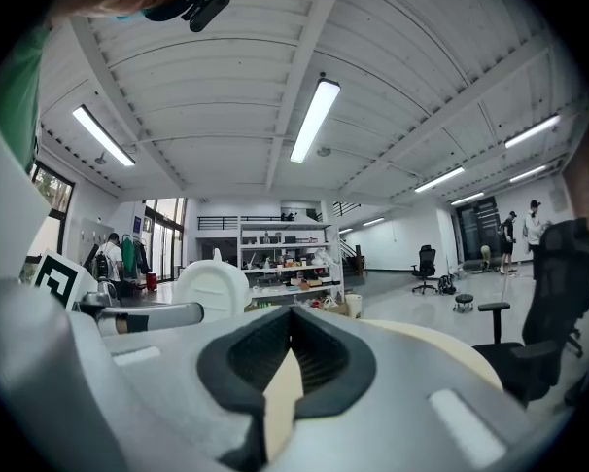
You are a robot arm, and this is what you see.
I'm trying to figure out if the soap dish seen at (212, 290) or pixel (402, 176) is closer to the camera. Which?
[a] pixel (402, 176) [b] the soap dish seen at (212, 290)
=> [b] the soap dish seen at (212, 290)
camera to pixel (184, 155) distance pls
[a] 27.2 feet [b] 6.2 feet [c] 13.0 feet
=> [b] 6.2 feet
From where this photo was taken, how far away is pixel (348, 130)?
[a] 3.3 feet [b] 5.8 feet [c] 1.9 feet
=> [b] 5.8 feet
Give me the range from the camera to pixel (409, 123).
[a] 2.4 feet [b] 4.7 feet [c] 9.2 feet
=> [b] 4.7 feet
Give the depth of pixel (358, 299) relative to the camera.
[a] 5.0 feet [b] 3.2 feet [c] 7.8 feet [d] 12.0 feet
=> [c] 7.8 feet
